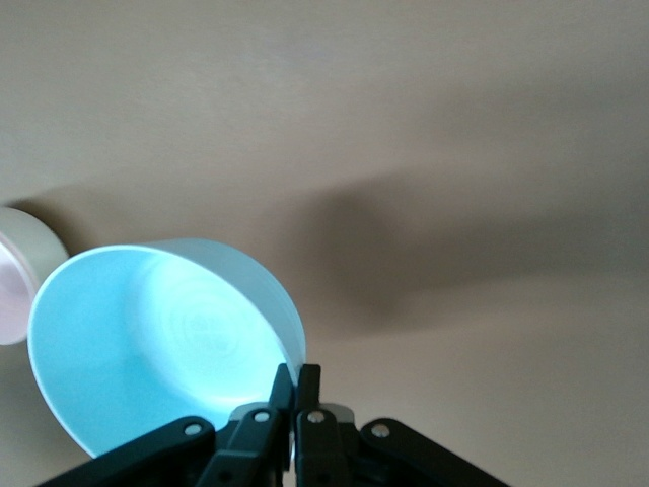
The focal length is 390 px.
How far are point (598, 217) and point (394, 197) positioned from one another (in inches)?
5.02

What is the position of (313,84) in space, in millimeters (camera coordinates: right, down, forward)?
(-8, -102, 250)

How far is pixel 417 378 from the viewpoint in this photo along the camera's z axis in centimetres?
32.0

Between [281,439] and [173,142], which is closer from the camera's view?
[281,439]

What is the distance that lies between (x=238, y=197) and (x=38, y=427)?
39.9 centimetres

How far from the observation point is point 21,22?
273mm

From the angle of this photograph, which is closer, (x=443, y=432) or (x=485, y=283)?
(x=485, y=283)

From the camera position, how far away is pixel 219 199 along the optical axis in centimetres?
29.5

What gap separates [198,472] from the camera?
106mm

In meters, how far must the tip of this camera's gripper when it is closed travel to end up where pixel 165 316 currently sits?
0.078

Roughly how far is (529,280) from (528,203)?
5.5 centimetres

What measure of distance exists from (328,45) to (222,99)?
0.080 metres

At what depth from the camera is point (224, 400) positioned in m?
0.198

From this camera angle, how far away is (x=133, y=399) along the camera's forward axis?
0.603ft

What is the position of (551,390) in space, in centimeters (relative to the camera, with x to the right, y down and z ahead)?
(17.2, 11.1, 29.8)

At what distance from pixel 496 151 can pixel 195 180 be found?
210mm

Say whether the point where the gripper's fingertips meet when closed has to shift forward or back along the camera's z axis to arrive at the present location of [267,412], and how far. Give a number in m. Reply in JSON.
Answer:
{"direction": "back", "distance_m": 0.045}

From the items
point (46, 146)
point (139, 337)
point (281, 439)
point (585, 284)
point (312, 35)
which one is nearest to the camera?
point (281, 439)

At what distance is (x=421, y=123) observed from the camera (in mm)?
245

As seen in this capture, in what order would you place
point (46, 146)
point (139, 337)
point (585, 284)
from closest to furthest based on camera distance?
point (139, 337) < point (585, 284) < point (46, 146)

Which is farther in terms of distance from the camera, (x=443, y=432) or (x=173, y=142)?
(x=443, y=432)

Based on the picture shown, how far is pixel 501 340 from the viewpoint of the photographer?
29.1 cm

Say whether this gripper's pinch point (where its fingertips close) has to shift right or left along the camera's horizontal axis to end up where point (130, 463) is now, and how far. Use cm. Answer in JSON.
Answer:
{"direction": "left", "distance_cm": 3.8}

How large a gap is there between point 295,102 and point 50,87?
0.618ft

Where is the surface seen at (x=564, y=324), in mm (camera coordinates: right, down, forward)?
(168, 56, 276)

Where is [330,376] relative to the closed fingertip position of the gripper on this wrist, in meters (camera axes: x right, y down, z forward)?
(0.013, 0.054, 0.174)

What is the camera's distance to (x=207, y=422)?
4.50 inches
